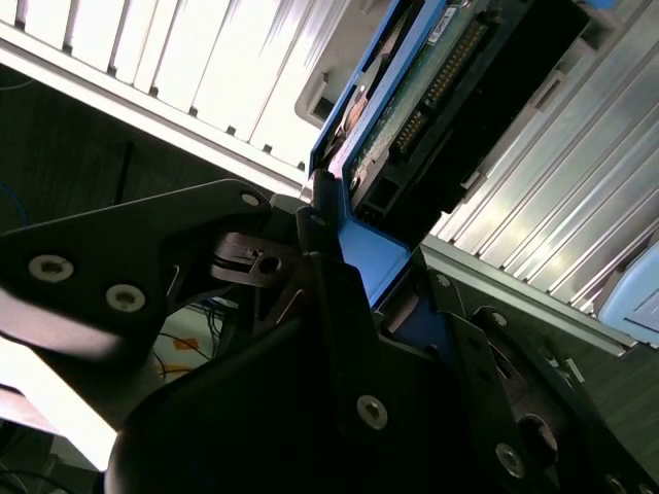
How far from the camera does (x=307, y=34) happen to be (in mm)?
366

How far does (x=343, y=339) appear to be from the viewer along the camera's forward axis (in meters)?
0.078

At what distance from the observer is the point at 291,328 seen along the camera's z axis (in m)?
0.083

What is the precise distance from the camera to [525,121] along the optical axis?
1.321 feet

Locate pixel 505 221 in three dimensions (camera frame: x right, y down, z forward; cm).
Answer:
(20.4, -2.7, 46.9)

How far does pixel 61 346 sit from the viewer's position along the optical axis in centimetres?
6.5

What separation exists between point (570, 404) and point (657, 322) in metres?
0.546

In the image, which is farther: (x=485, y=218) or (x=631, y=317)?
(x=631, y=317)

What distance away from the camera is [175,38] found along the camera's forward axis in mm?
366

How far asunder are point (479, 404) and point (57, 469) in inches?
89.62

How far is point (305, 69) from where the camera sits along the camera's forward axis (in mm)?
381

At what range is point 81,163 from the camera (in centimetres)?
127.9

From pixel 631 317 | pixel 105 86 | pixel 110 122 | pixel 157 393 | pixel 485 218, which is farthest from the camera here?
pixel 110 122

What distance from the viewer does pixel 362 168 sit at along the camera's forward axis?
14.6 cm

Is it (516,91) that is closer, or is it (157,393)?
(157,393)

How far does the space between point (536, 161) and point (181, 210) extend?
43.1 centimetres

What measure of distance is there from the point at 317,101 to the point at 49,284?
319mm

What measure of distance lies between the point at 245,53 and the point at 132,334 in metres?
0.366

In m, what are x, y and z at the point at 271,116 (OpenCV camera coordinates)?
(-0.057, -0.127, 0.404)

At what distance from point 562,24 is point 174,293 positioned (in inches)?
4.53

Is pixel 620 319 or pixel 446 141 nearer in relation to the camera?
pixel 446 141

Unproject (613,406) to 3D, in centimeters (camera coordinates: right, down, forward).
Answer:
(138.2, 78.4, 195.8)

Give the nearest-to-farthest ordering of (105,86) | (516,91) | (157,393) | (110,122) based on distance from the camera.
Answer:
(157,393), (516,91), (105,86), (110,122)
